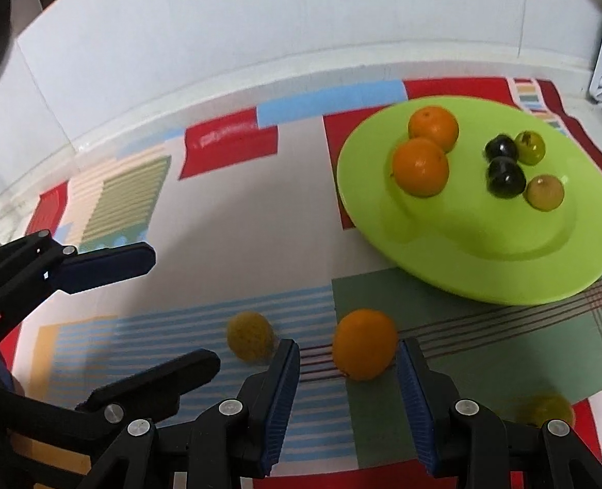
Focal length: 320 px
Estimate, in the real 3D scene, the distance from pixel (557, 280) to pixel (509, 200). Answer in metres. roughly 0.077 m
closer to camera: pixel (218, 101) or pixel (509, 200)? It looks like pixel (509, 200) is nearer.
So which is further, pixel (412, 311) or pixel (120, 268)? Pixel (412, 311) is farther.
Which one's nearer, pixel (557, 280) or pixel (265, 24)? The nearer one is pixel (557, 280).
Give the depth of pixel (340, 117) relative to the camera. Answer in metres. The camera is 0.298 m from pixel (340, 117).
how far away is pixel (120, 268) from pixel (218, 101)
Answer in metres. It comes to 0.239 m.
